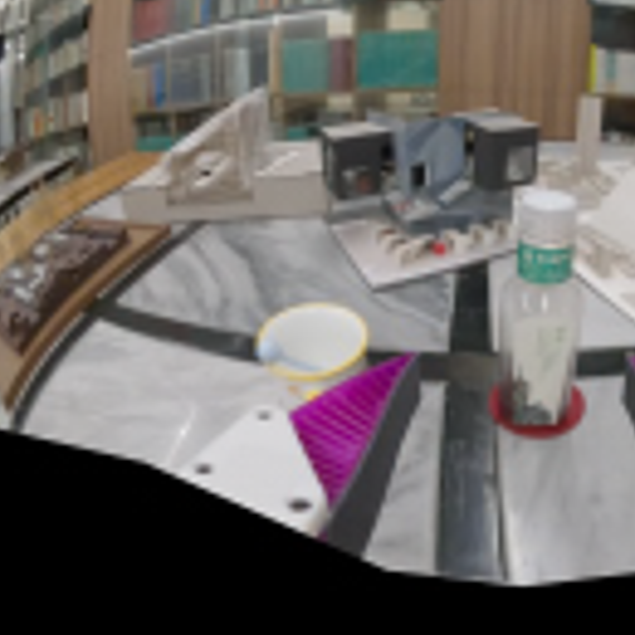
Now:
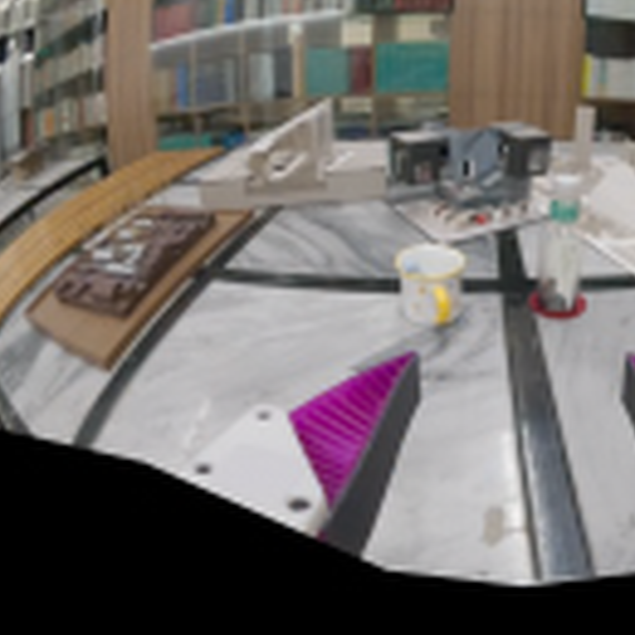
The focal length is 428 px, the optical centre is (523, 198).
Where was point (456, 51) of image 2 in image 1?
[446, 41]
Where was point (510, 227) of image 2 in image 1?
[479, 260]
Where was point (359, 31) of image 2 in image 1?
[341, 22]
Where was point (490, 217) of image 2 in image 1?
[452, 245]
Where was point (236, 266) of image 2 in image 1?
[127, 302]
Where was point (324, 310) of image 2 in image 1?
[193, 385]
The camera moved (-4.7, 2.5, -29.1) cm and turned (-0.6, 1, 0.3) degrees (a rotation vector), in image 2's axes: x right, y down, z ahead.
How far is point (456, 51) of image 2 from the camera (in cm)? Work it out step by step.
Match in image 1: (446, 41)
Lens distortion: too large to triangulate
Estimated depth ≈ 231.3 cm
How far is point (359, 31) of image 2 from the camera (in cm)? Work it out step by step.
Match in image 1: (341, 22)
Lens distortion: too large to triangulate
Estimated depth ≈ 228.2 cm
